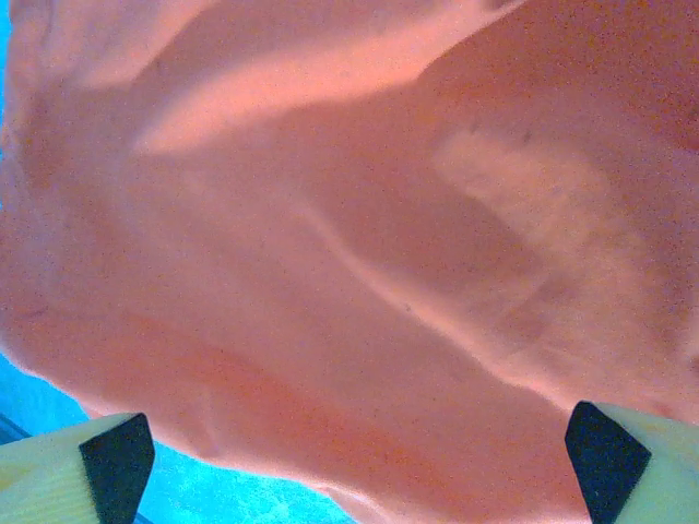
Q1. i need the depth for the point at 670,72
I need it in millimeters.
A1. Around 133 mm.

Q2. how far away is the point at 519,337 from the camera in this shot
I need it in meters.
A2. About 0.158 m.

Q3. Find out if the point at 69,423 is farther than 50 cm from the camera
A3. No

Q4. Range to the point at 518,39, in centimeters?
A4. Looks like 15.4 cm.

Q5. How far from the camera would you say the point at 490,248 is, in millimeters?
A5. 162 mm, roughly.

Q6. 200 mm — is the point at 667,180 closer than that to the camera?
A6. Yes

